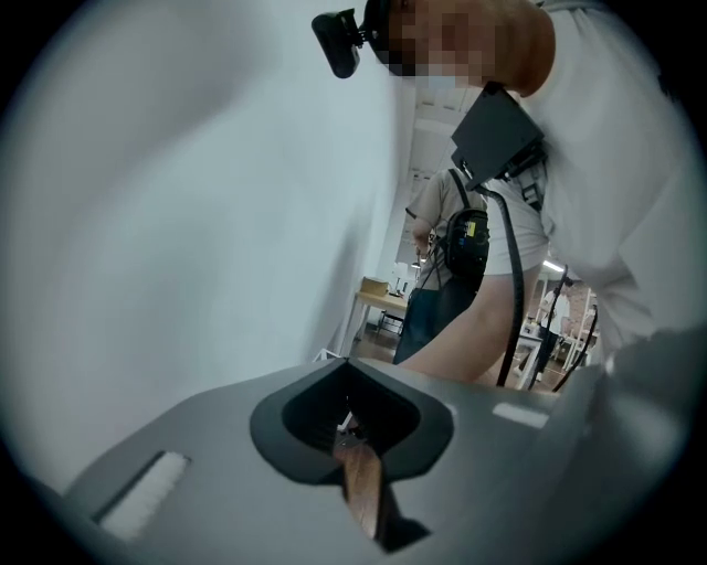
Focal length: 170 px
Distance of the desk located at (x=393, y=302) relative to the surface at (x=439, y=205)? Roughly is fine. 696mm
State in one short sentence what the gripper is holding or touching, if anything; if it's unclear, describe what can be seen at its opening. A brown, wood-like piece shows at the gripper's dark opening, but it's unclear whether it is being held.
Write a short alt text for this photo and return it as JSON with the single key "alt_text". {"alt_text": "Fisheye view over a grey gripper housing, with a person in white wearing a head-mounted device leaning in beside a pale wall and other people and tables in the background."}
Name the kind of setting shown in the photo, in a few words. An indoor workspace with tables
